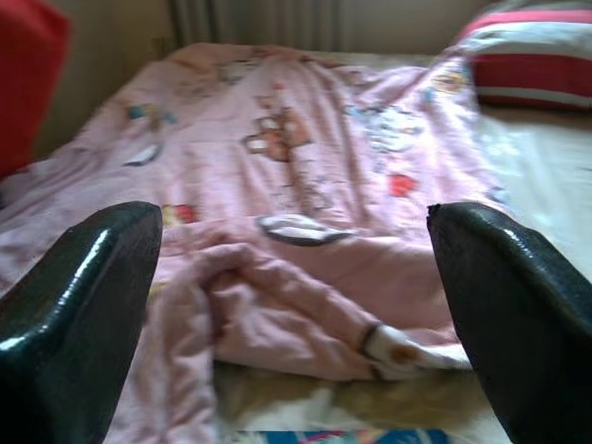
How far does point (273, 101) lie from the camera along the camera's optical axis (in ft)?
3.14

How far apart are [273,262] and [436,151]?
46.6 cm

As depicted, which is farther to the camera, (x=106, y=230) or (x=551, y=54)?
(x=551, y=54)

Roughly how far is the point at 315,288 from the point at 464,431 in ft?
0.66

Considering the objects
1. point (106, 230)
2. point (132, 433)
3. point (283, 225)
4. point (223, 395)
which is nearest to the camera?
point (106, 230)

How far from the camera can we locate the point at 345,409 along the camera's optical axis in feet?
1.32

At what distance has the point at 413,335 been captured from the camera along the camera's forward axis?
0.43 metres

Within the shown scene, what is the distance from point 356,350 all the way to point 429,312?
0.10 metres

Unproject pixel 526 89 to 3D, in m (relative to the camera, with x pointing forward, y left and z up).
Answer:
(0.895, -0.519, 0.298)

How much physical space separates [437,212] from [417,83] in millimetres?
966

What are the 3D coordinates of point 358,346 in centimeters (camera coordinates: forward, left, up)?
(41.0, -6.5, -12.9)

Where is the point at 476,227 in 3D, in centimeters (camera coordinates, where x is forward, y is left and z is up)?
(8.0, -3.6, -0.1)

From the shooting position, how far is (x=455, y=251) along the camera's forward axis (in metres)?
0.09

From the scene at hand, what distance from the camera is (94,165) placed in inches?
29.66

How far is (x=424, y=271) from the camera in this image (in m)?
0.46

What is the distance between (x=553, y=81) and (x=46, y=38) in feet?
3.19

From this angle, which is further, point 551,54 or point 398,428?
point 551,54

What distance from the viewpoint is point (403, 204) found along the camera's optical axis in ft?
2.13

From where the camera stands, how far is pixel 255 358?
16.30 inches

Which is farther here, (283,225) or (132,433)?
(283,225)

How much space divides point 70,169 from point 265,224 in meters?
0.47

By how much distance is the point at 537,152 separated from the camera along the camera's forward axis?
78.6 centimetres

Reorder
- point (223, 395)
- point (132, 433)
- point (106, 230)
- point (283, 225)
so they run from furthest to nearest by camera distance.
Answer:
point (283, 225) > point (223, 395) > point (132, 433) > point (106, 230)
